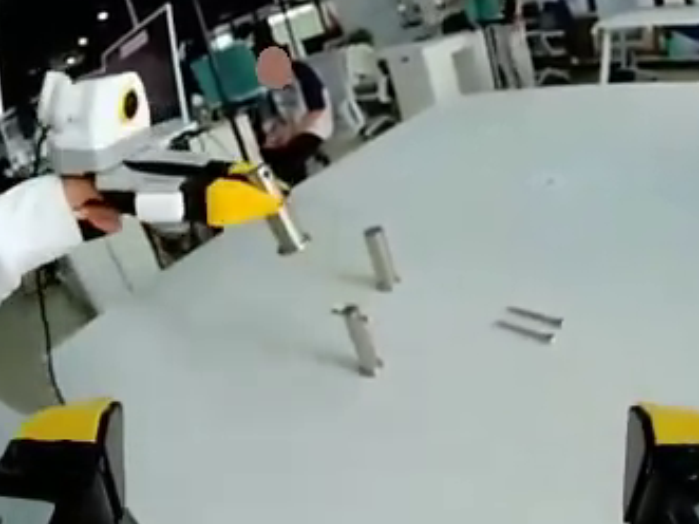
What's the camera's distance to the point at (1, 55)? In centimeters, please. 348.9 cm, roughly.
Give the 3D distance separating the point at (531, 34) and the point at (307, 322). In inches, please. It's about 203.9 in.
